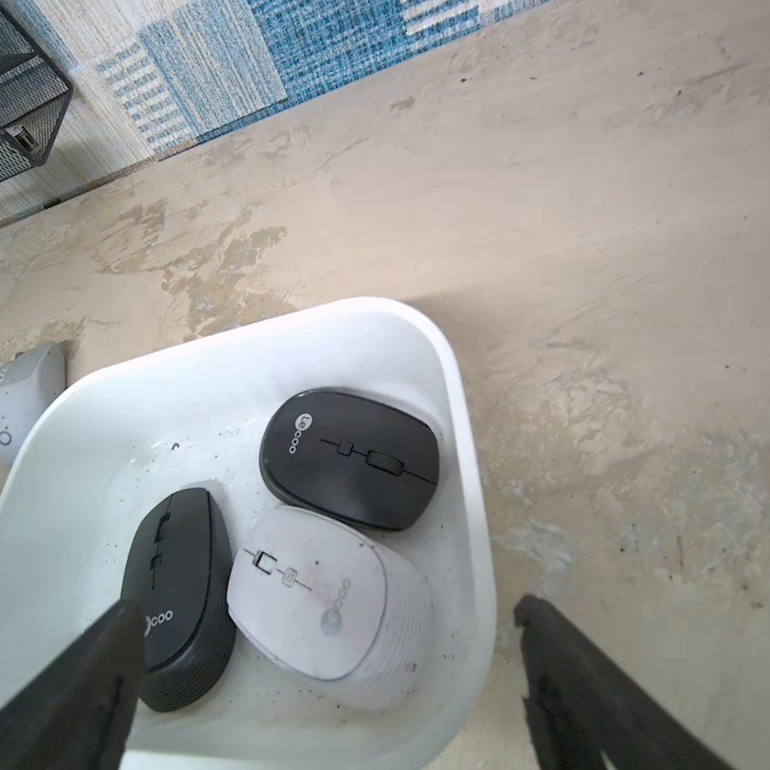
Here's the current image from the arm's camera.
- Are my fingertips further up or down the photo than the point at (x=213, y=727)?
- Up.
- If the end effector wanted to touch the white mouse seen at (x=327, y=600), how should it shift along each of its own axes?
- Left 0.2 cm, then down 6.7 cm, then forward 5.9 cm.
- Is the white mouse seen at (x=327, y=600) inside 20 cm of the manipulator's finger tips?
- Yes.
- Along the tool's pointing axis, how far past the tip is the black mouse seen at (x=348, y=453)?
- Roughly 11.3 cm.
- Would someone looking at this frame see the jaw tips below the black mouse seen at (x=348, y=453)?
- Yes.
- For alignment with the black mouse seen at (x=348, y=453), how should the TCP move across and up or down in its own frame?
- Right 0.7 cm, then down 3.6 cm.
